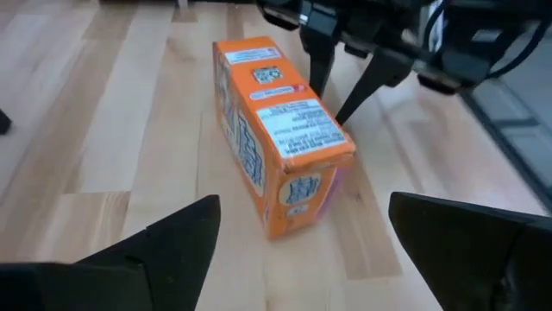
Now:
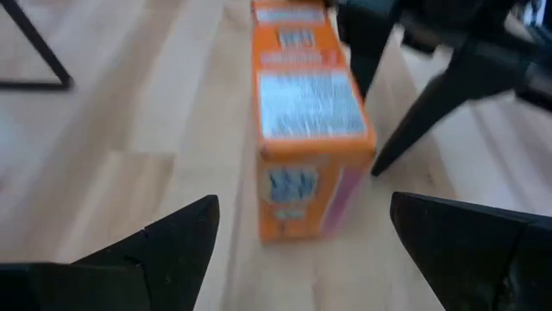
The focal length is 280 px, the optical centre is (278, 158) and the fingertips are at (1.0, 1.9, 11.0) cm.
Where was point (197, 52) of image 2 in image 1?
[145, 86]
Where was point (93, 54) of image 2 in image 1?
[32, 92]
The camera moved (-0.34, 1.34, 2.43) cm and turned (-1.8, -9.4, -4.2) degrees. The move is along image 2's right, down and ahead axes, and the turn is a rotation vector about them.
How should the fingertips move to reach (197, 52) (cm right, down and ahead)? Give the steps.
Same point in image 1: (145, 86)
Lens distortion: small
Corrected for the turn = (145, 86) rotated by (1.8, 9.4, 4.2) degrees = (202, 74)
Shift in y = 74 - 52 = 22 px
Pixels from centre = 74 - 158 = -84 px
Depth = (focal length * move down - pixels from centre * move ahead) / shift = (280 * 1.34 - (-84) * 2.43) / 22 = (375.2 - (-204.12)) / 22 = 579.32 / 22 = 26.3 cm
Right of the camera = (x - centre x) * depth / focal length = (197 - 278) * 26.3 / 280 = -7.6 cm
Down from the camera = (y - centre y) * depth / focal length = (52 - 158) * 26.3 / 280 = -10.0 cm
From the fingertips = (right, down, depth) - fingertips = (-7.6, -10.0, 26.3) - (1.0, 1.9, 11.0) = (-8.6, -11.9, 15.3) cm
Is that point where the fingertips would close? no
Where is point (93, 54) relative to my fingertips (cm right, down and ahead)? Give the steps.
Same point in image 1: (32, 92)
Lens distortion: small
Corrected for the turn = (32, 92) rotated by (1.8, 9.4, 4.2) degrees = (107, 76)
Shift in y = 76 - 54 = 22 px
Pixels from centre = 76 - 158 = -82 px
Depth = (focal length * move down - pixels from centre * move ahead) / shift = (280 * 1.34 - (-82) * 2.43) / 22 = (375.2 - (-199.26)) / 22 = 574.46 / 22 = 26.1 cm
Right of the camera ~ -17.5 cm
Down from the camera ~ -9.8 cm
From the fingertips = (right, down, depth) - fingertips = (-17.5, -9.8, 26.1) - (1.0, 1.9, 11.0) = (-18.5, -11.7, 15.1) cm
Is that point where the fingertips would close? no
